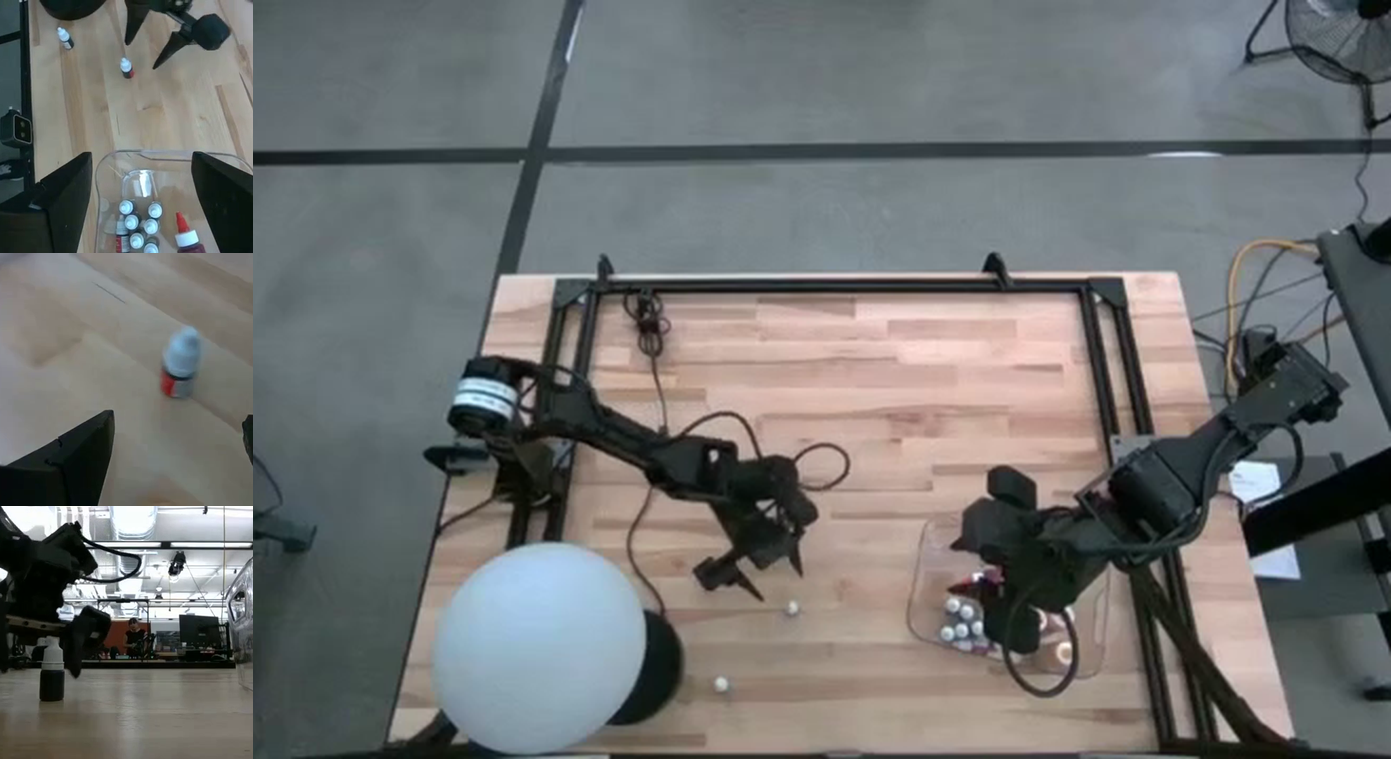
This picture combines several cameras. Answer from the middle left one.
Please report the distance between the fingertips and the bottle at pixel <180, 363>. about 1.1in
